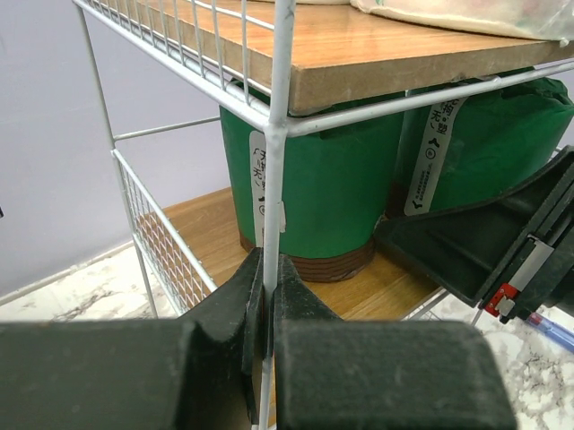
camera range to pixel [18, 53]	40.8 cm
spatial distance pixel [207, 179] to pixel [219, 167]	3.5 cm
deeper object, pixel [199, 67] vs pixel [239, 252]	pixel [239, 252]
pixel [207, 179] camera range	69.6 cm
